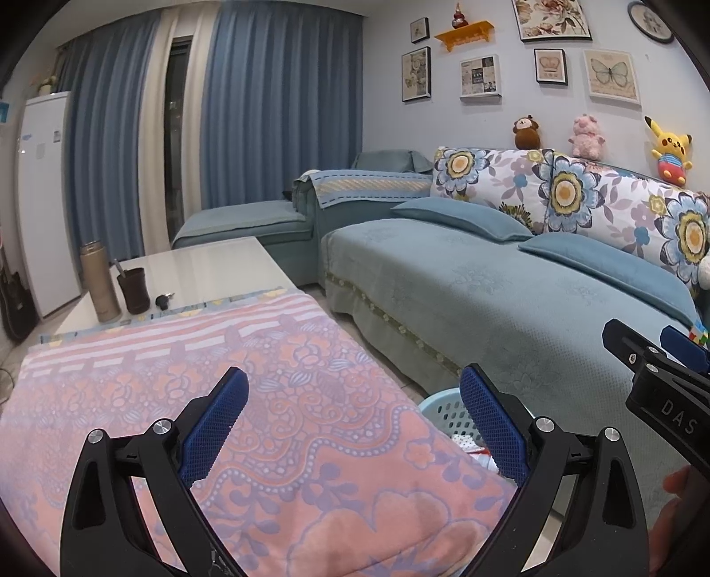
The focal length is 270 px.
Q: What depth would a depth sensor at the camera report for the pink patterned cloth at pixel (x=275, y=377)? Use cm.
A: The depth is 33.3 cm.
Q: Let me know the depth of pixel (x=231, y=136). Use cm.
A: Close to 183.4 cm.
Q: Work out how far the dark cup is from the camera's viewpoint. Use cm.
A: Depth: 46.6 cm.
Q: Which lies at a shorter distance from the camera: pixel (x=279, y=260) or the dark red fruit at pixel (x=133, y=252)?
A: I can't see the dark red fruit here.
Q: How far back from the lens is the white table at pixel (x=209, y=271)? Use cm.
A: Approximately 73.0 cm.
